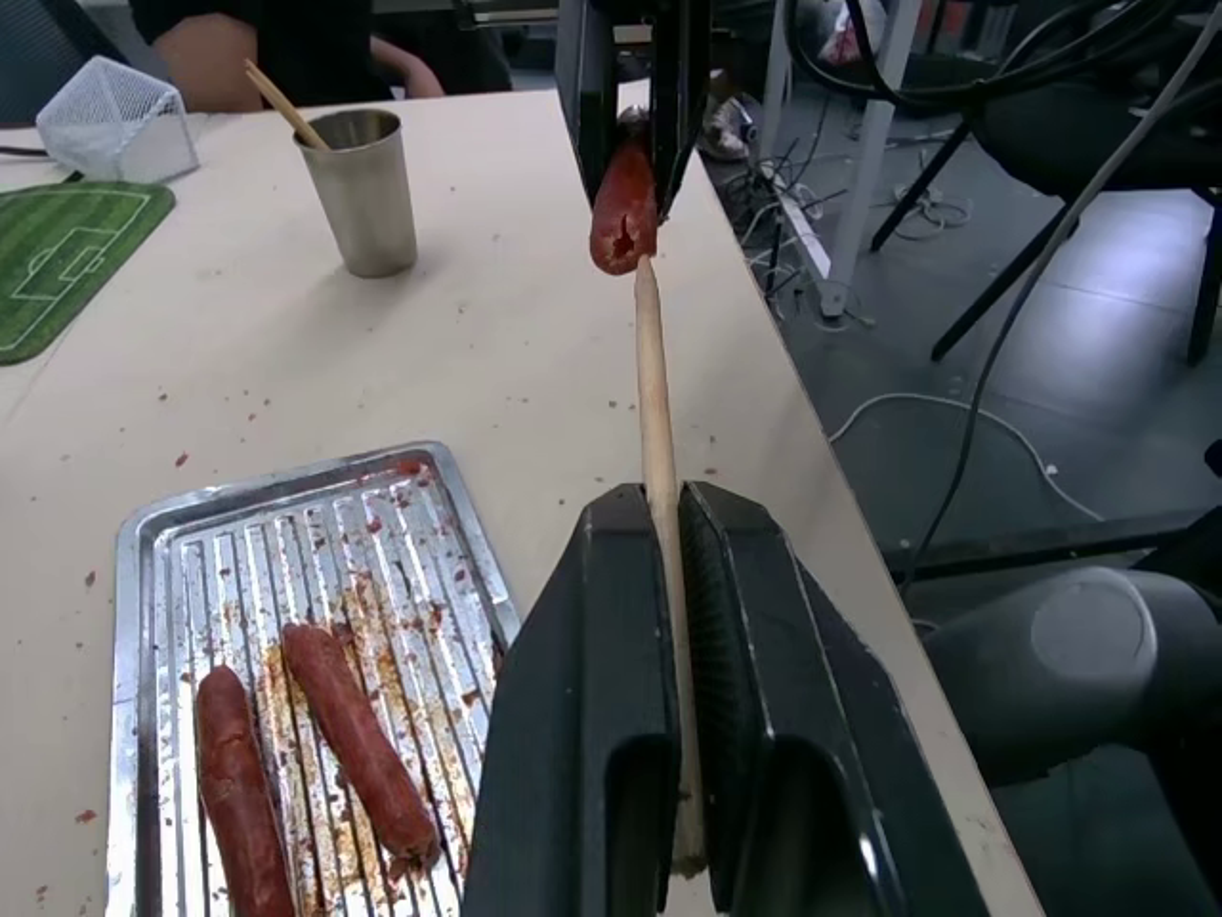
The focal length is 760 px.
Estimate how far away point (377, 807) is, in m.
0.224
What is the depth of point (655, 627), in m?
0.067
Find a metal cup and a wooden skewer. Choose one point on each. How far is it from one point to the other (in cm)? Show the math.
Metal cup: pixel (363, 190), depth: about 44.7 cm
Wooden skewer: pixel (653, 423), depth: about 10.7 cm
Offset in the image plane: about 21.7 cm
Depth offset = 44.7 - 10.7 = 34.0 cm
Straight-line distance = sqrt(offset in the image plane^2 + depth offset^2) = sqrt(21.7^2 + 34.0^2) = 40.3 cm
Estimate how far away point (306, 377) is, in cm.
41.4
